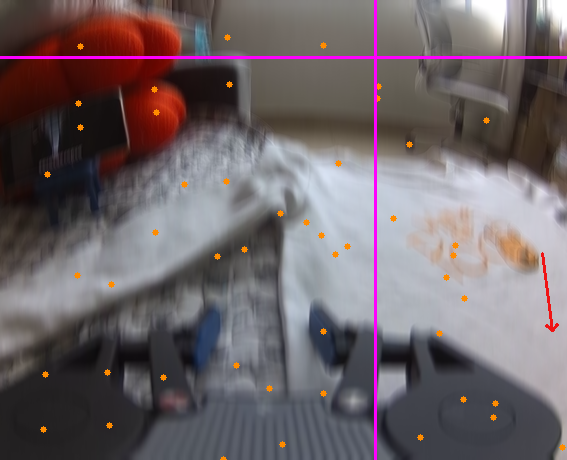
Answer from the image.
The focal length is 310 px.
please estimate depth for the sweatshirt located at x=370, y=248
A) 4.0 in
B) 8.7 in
B
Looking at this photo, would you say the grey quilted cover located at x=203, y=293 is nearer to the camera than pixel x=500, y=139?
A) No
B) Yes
B
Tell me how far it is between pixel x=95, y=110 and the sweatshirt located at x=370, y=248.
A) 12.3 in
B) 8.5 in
A
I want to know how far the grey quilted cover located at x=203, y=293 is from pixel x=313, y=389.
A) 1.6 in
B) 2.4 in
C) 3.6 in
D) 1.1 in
C
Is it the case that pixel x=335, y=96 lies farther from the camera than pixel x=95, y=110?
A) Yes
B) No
A
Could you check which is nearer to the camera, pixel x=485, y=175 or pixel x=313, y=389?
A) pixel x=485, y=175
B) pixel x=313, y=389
B
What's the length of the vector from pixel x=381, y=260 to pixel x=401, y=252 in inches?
0.8 in.
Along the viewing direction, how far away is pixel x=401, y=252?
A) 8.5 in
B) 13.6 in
A
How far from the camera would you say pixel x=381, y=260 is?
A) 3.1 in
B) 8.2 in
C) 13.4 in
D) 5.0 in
B
